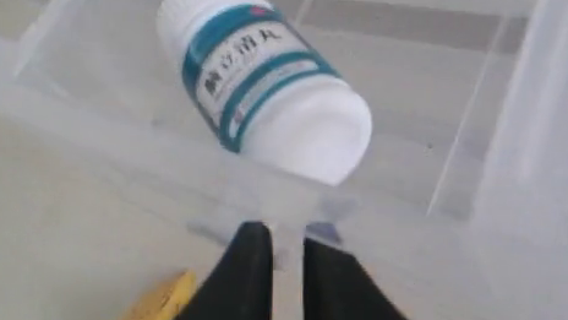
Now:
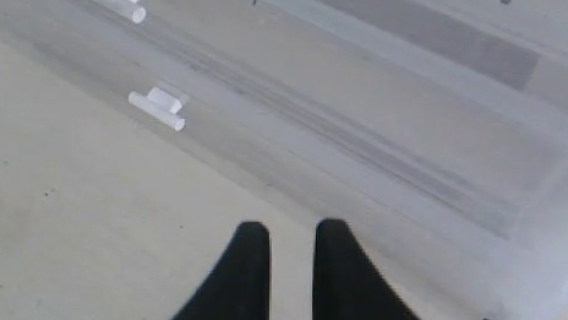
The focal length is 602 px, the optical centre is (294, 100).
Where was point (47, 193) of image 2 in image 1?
hidden
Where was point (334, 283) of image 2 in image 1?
on the gripper
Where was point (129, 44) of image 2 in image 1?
hidden
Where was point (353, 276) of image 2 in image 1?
on the gripper
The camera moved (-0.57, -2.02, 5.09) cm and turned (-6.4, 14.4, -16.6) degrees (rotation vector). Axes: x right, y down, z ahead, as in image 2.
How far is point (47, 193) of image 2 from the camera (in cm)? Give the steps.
Same point in image 1: hidden, so can't triangulate
Depth ≈ 29.1 cm
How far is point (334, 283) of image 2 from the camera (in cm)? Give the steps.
Same point in image 1: it moves with the camera, so can't triangulate
Depth ≈ 9.1 cm
